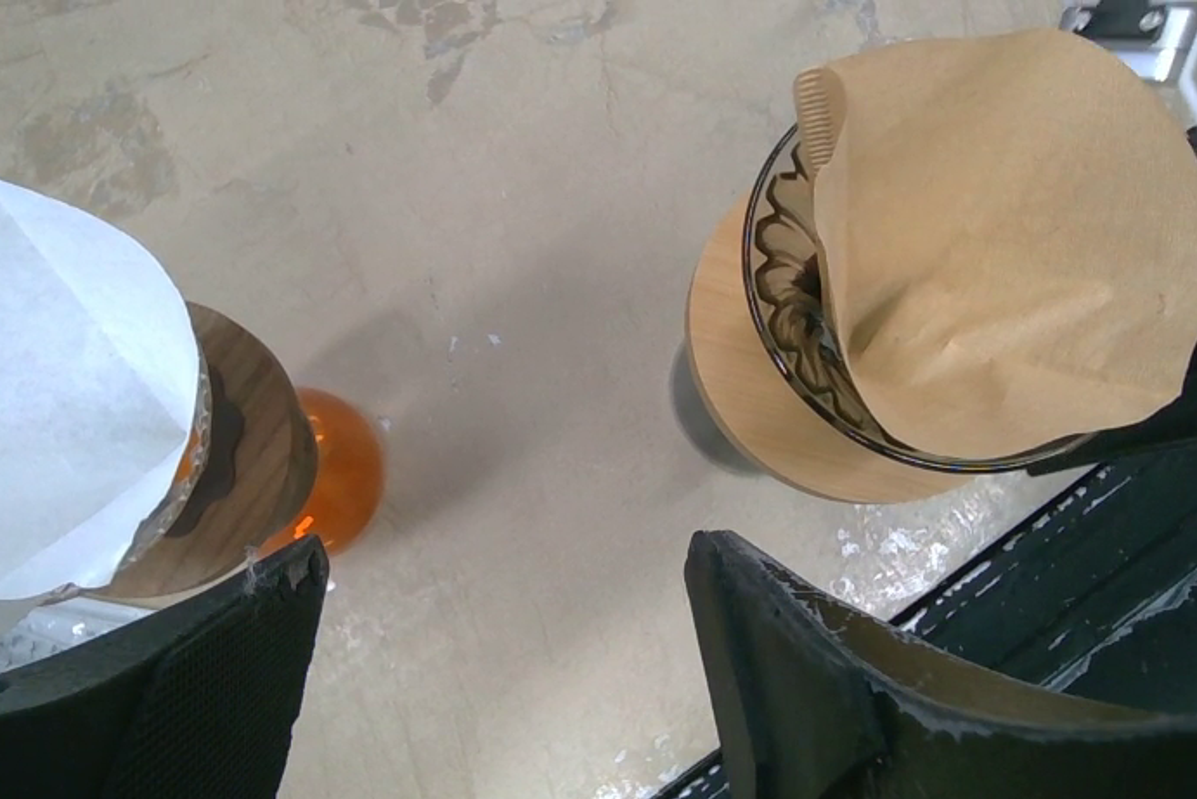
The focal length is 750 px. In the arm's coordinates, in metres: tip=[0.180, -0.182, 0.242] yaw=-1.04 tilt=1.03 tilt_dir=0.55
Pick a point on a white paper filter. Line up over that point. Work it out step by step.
White paper filter: pixel (6, 345)
Going straight down, the gripper lands at: (559, 564)
Gap right in the image ≈ -0.130 m
Gap up in the image ≈ 0.049 m
Image right, in the arm's axes = (cos(yaw), sin(yaw)) = (cos(-1.04), sin(-1.04)) = (0.506, -0.862)
Image up, in the arm's axes = (-sin(yaw), cos(yaw)) = (0.862, 0.506)
Move = gap right × image right + gap up × image up = -0.130 × (0.506, -0.862) + 0.049 × (0.862, 0.506) = (-0.024, 0.137) m
Target = tip + move = (0.180, -0.182) + (-0.024, 0.137) = (0.156, -0.045) m
Distance to move = √((-0.024)² + 0.137²) = 0.139 m
Already lined up (within 0.02 m)? 0.139 ≥ 0.02, so no
